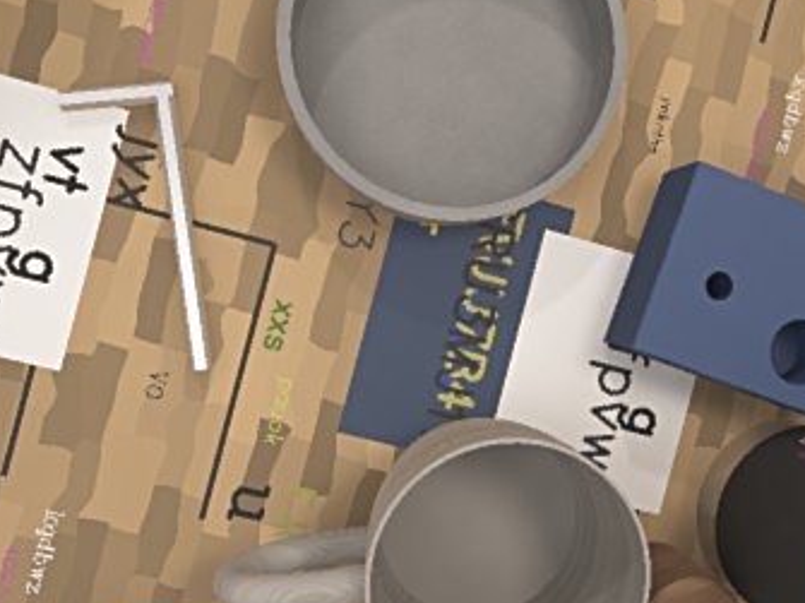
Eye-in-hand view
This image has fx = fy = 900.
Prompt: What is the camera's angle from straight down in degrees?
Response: 3 degrees.

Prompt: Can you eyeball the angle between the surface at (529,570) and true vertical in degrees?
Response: 90 degrees.

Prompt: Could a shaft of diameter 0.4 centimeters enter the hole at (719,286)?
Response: Yes.

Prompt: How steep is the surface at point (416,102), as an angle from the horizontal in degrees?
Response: 0 degrees.

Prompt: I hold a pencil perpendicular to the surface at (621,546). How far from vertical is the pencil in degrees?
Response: 88 degrees.

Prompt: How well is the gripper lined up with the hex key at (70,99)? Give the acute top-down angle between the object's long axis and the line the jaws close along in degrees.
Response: 83 degrees.

